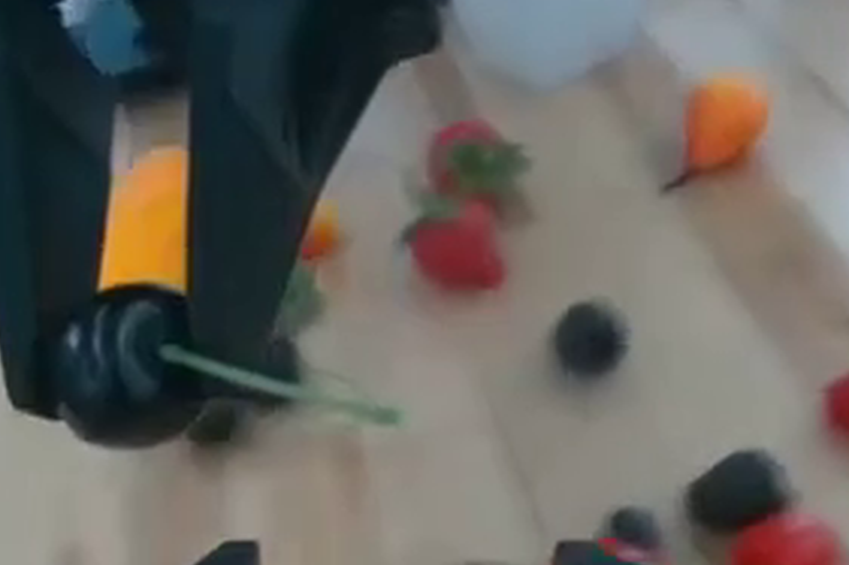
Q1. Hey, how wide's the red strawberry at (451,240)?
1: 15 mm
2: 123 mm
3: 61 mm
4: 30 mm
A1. 4

